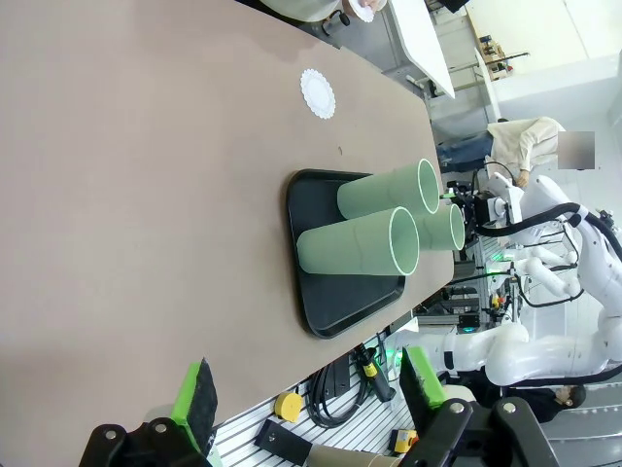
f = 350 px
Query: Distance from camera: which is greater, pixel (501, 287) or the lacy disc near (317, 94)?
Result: pixel (501, 287)
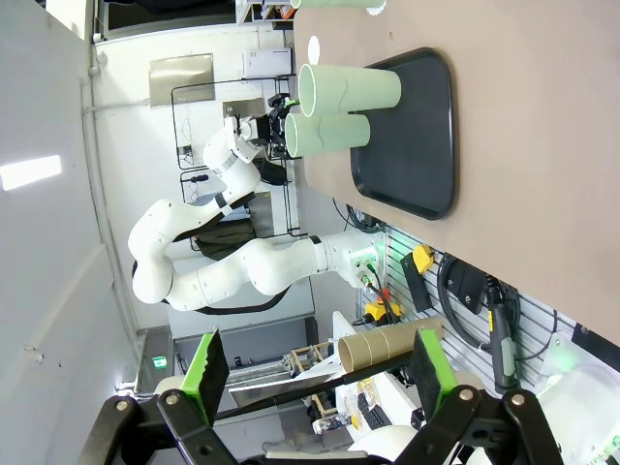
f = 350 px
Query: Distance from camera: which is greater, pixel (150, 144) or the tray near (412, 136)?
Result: pixel (150, 144)
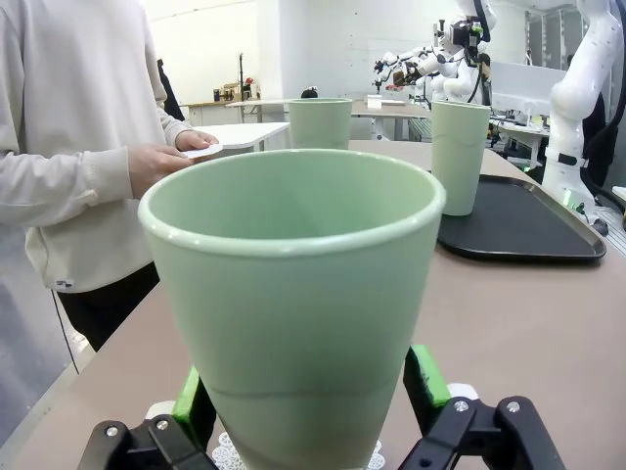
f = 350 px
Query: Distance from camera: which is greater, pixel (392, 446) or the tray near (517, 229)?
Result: the tray near (517, 229)
